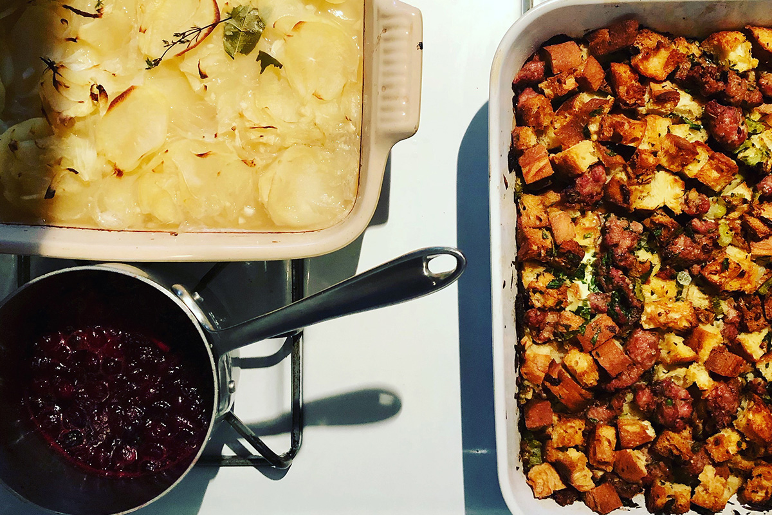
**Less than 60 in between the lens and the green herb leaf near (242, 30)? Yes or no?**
yes

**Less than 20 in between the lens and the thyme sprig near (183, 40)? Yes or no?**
no

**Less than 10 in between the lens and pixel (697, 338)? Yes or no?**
no

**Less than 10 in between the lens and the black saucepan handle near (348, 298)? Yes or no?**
no

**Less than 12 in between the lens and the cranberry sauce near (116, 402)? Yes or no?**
no

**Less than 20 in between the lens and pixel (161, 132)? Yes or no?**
no

